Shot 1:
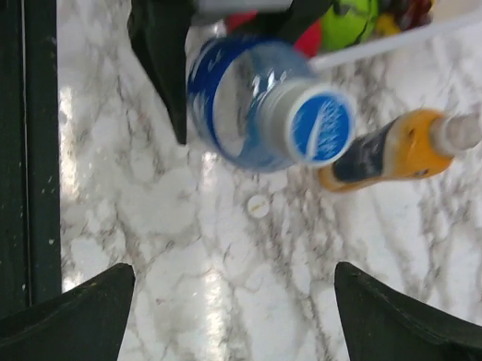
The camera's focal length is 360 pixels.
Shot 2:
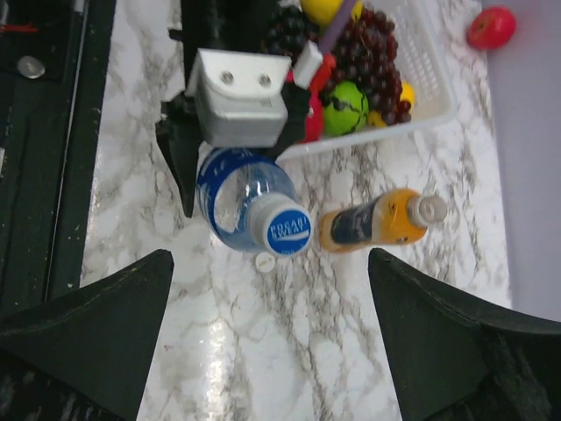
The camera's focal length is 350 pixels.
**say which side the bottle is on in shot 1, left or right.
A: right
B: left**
A

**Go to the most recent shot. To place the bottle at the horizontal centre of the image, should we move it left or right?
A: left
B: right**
A

